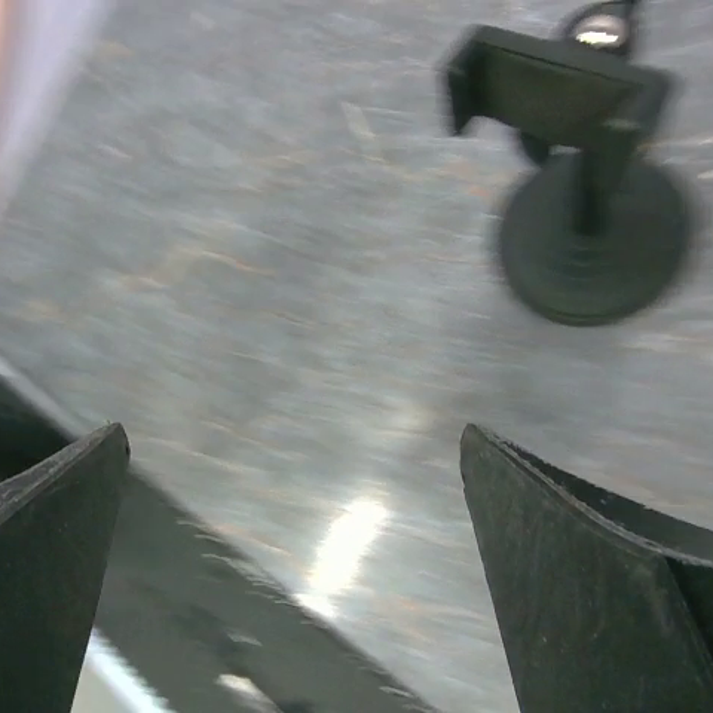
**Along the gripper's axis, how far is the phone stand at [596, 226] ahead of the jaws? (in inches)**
7.5 in from the fingertips.

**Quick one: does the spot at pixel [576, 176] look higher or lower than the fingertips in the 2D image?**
In the 2D image, the spot at pixel [576, 176] appears higher than the fingertips.

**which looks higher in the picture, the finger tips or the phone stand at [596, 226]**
In the picture, the phone stand at [596, 226] appears higher than the finger tips.

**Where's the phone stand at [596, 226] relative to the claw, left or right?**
Right for the phone stand at [596, 226].

